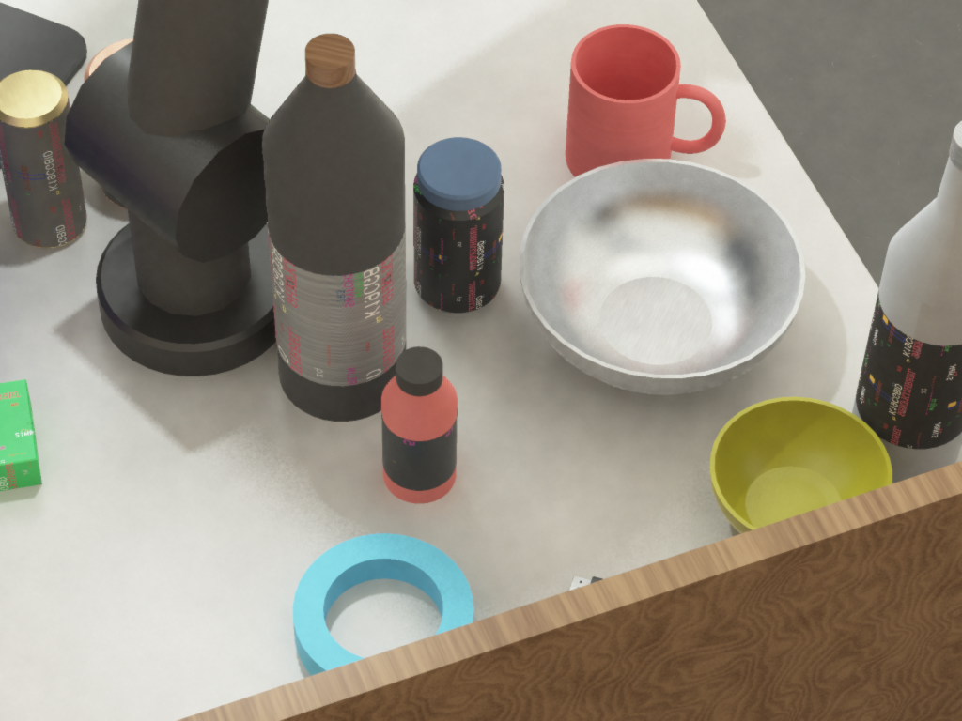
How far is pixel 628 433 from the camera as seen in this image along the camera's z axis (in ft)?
5.78

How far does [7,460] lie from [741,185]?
1.766 feet

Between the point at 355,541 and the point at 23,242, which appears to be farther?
the point at 23,242

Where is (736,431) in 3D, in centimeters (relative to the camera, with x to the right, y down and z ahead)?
(16.9, 4.7, 172.1)

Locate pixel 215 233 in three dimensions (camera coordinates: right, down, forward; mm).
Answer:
(-171, -82, 1683)

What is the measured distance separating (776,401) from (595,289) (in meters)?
0.18

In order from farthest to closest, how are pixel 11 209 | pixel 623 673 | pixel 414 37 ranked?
pixel 414 37
pixel 11 209
pixel 623 673

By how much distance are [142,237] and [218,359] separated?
0.10m

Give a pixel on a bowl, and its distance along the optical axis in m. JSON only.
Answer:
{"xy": [660, 275], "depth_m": 1.842}

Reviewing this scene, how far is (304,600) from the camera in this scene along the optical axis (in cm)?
164.8

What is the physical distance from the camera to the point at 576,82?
183.3 cm

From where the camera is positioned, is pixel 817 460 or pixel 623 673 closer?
pixel 623 673

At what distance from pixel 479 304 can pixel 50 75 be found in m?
0.33

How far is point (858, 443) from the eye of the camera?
5.650 feet

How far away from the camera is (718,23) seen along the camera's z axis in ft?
10.52

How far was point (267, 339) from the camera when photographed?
1787mm

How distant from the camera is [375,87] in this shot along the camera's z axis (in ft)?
6.42

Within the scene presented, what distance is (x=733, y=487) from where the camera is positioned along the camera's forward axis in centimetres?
172.1
